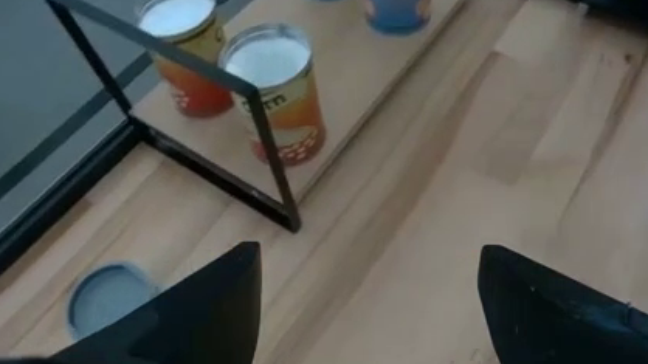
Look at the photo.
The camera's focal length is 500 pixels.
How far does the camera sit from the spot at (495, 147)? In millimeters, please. 477
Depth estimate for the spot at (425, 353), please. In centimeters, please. 38.0
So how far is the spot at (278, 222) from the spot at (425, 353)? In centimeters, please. 17.0
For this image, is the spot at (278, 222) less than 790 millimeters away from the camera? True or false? True.
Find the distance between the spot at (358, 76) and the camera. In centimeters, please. 48.5
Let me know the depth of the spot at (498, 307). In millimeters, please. 97
